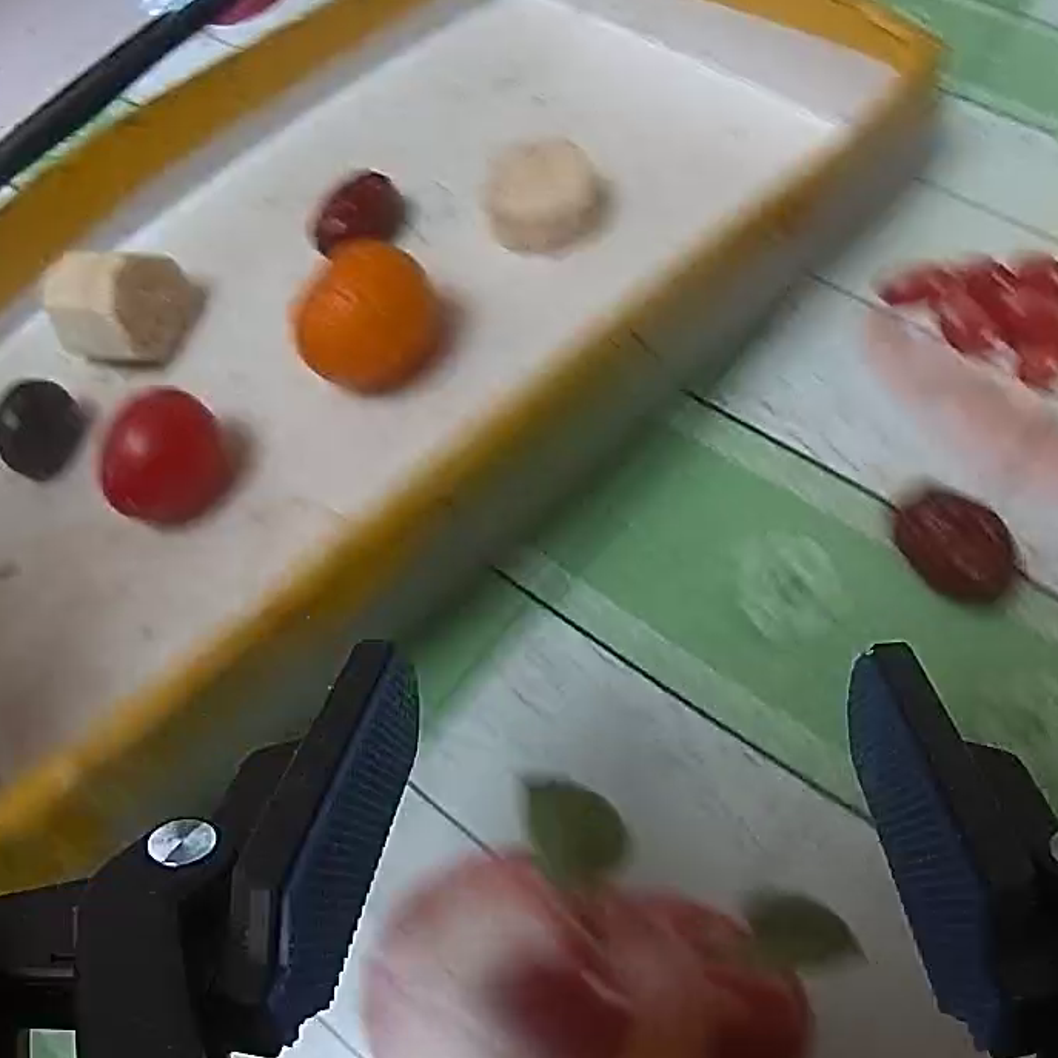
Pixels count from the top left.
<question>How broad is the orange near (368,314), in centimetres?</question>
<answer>Approximately 3.4 cm</answer>
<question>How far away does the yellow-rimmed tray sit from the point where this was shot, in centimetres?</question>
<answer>Approximately 18.9 cm</answer>
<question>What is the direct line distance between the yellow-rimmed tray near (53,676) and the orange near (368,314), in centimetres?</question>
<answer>Approximately 11.6 cm</answer>
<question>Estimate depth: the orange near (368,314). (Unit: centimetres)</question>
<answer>Approximately 21.0 cm</answer>
